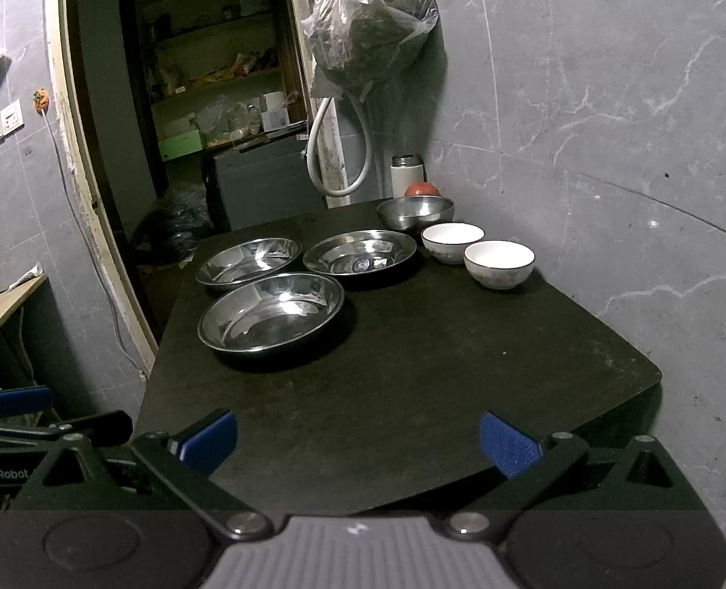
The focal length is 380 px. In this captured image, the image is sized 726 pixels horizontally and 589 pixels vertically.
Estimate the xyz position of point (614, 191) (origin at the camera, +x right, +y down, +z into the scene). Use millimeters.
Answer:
(244, -104, 302)

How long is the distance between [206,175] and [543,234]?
1.989 meters

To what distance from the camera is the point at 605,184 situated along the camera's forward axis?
311mm

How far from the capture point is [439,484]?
22.6 centimetres

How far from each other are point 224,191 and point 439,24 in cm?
106.3

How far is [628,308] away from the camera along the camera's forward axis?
31.6 cm

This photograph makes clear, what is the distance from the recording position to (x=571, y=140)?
0.341 meters

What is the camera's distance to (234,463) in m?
0.262

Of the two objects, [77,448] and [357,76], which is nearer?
[77,448]

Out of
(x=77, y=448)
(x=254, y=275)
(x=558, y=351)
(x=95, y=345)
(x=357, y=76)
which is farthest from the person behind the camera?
(x=95, y=345)

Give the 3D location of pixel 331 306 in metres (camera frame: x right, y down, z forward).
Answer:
(-0.034, 0.012, 0.413)

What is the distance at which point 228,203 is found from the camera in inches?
53.80

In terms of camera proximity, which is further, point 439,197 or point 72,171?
point 72,171

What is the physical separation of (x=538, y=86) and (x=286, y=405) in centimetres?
43.5

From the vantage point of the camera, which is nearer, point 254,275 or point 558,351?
point 558,351

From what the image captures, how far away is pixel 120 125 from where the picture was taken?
1664 mm

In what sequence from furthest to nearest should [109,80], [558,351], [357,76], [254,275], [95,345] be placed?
1. [109,80]
2. [95,345]
3. [357,76]
4. [254,275]
5. [558,351]

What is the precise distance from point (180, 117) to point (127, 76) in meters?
0.451

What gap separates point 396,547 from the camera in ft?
0.153

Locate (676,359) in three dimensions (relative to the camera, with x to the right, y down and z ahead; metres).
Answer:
(0.289, 0.055, 0.259)

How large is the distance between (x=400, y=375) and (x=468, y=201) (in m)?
0.387

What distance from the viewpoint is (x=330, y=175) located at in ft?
3.554

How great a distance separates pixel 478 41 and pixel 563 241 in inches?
11.98
